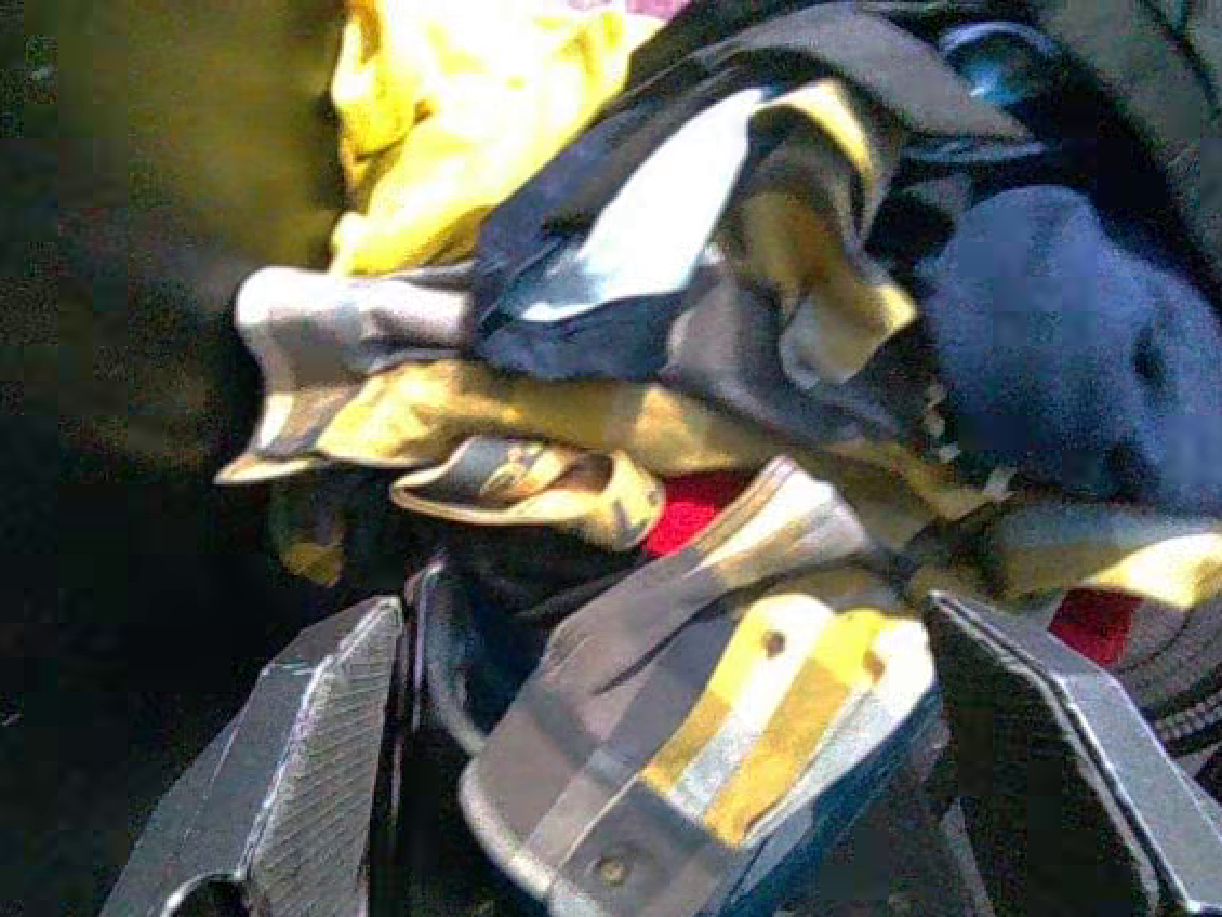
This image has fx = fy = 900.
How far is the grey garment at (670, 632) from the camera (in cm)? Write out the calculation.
Actual size ~ 15.3 cm
Opposite edges: (479, 837), (813, 481)
Size in pixels = sqrt((813 - 479)**2 + (837 - 481)**2) = 488 px
Depth = focal length * actual size / size in pixels = 900 * 15.3 / 488 = 28.2 cm
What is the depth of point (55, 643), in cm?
27.2
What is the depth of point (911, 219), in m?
0.258
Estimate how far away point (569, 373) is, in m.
0.273
